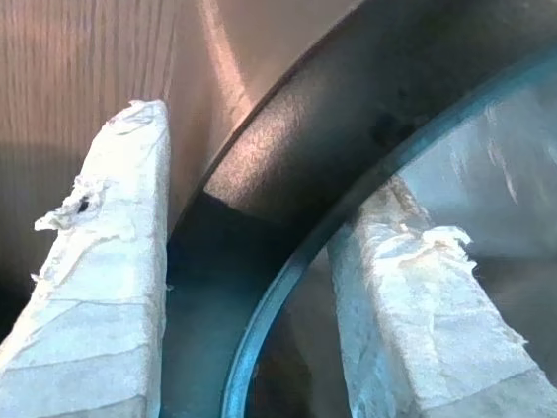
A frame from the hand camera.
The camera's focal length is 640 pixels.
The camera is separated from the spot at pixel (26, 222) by 51.2 centimeters.
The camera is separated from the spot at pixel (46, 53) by 43.8 centimeters.
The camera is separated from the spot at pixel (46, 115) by 46.3 centimeters.
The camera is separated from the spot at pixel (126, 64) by 44.6 centimeters.
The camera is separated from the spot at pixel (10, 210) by 50.5 centimeters.
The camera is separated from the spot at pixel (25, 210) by 50.6 centimeters.
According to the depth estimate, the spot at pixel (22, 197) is 49.9 centimeters from the camera.
